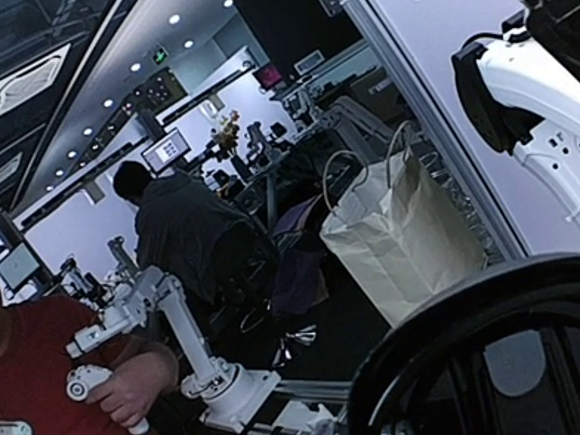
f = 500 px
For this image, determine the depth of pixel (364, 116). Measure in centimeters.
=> Estimated at 126.5 cm.
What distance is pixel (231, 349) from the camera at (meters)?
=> That's 3.089 m.
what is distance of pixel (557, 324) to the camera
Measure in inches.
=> 3.7 in.
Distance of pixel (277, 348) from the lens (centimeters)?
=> Depth: 282.7 cm.
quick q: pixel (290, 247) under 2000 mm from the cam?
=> no
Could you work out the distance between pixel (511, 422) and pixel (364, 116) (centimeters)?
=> Straight line: 121.6 cm.
